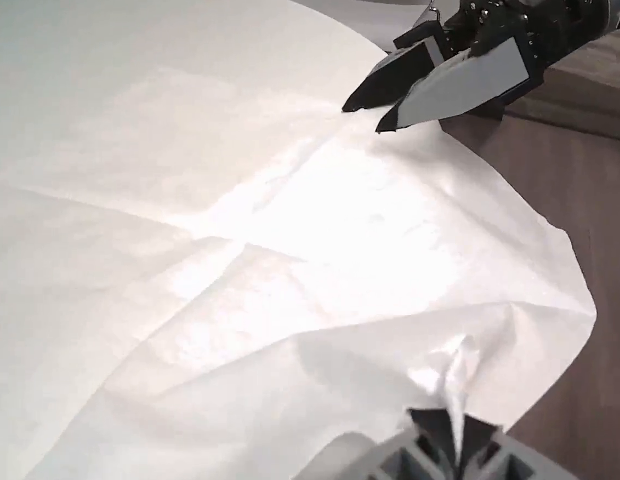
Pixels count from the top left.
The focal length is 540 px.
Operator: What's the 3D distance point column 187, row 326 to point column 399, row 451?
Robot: They're about 13 centimeters apart.
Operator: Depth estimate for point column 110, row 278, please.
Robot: 25 centimeters from the camera.
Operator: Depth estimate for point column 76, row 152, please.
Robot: It's about 34 centimeters away.
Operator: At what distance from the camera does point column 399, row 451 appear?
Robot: It's about 10 centimeters away.
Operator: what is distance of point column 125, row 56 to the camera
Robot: About 47 centimeters from the camera.
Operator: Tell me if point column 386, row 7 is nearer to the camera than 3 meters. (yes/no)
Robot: Yes
